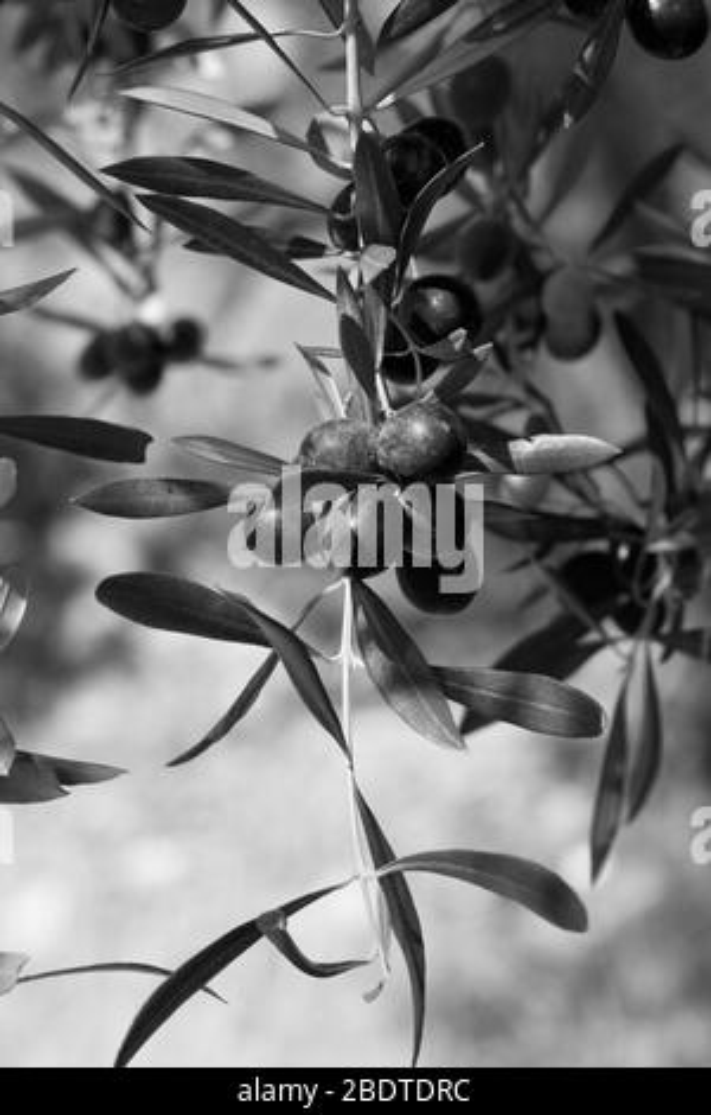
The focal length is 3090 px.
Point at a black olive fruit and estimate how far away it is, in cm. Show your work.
Location: (420, 442)
Endpoints: (378, 451), (465, 430)
Size in pixels = √((465 - 378)² + (451 - 430)²) = 89 px
Real size ≈ 1.8 cm
Depth = focal length × real size / size in pixels = 3090 × 1.8 / 89 = 62.5 cm
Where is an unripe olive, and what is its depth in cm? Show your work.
Location: (340, 447)
Endpoints: (299, 449), (375, 444)
Size in pixels = √((375 - 299)² + (449 - 444)²) = 76 px
Real size ≈ 1.5 cm
Depth = focal length × real size / size in pixels = 3090 × 1.5 / 76 = 61.0 cm
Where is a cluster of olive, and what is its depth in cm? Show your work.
Location: (394, 463)
Endpoints: (361, 421), (432, 613)
Size in pixels = √((432 - 361)² + (613 - 421)²) = 205 px
Real size ≈ 4.1 cm
Depth = focal length × real size / size in pixels = 3090 × 4.1 / 205 = 61.8 cm
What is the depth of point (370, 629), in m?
0.664
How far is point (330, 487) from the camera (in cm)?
62.2
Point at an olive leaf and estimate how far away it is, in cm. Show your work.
Location: (401, 670)
Endpoints: (354, 580), (456, 748)
Size in pixels = √((456 - 354)² + (748 - 580)²) = 197 px
Real size ≈ 4.2 cm
Depth = focal length × real size / size in pixels = 3090 × 4.2 / 197 = 65.9 cm
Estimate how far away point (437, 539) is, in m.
0.631
